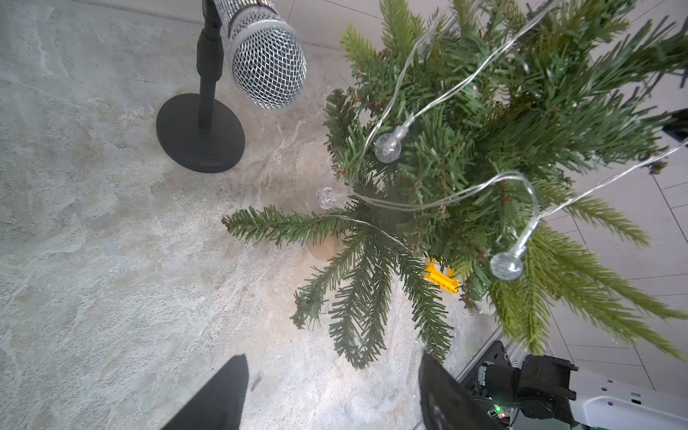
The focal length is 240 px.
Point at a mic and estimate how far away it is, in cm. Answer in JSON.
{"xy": [266, 48], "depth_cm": 14.6}
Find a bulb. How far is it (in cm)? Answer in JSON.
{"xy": [505, 263], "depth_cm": 15.1}
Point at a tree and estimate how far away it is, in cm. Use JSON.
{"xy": [543, 112], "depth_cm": 14.4}
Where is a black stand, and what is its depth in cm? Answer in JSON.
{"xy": [199, 129], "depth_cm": 33.7}
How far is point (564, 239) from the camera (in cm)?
17.2
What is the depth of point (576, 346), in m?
0.63
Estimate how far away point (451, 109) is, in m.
0.16
